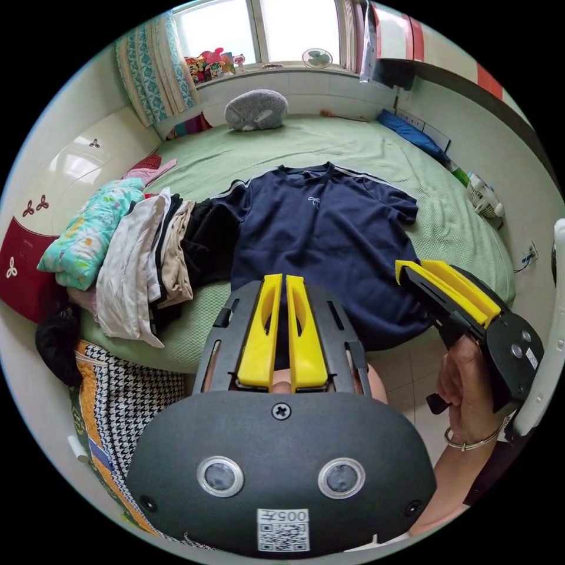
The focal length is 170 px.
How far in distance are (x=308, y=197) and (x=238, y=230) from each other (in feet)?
0.921

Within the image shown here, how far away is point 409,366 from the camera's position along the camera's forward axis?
2.669 feet

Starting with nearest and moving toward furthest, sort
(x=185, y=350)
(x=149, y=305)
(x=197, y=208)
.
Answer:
(x=149, y=305) < (x=185, y=350) < (x=197, y=208)

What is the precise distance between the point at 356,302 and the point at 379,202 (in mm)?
392

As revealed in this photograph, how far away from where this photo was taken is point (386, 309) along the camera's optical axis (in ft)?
1.260

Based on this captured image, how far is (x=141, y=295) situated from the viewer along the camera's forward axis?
0.331 metres

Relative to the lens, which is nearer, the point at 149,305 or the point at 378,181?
the point at 149,305

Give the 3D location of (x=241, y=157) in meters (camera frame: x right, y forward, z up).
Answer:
(-0.249, 0.749, 0.727)

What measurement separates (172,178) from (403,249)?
4.194 ft

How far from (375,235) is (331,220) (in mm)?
151

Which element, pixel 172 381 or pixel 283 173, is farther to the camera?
pixel 172 381

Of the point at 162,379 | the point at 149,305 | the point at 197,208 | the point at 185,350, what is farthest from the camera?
the point at 162,379

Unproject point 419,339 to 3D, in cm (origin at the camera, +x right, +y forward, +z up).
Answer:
(39.1, 37.1, -15.6)

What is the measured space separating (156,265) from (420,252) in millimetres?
800

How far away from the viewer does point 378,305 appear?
39.1 cm

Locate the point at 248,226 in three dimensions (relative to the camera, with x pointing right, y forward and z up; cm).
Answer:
(-11.1, 47.1, 17.8)

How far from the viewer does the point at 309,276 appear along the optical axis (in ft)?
1.449

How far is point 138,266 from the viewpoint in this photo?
0.320 m

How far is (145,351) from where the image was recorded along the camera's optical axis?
1.338 ft

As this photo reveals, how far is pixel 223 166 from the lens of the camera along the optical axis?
719 millimetres

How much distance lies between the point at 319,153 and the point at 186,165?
2.803 ft

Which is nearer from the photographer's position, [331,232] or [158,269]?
[158,269]

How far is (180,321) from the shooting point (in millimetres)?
430
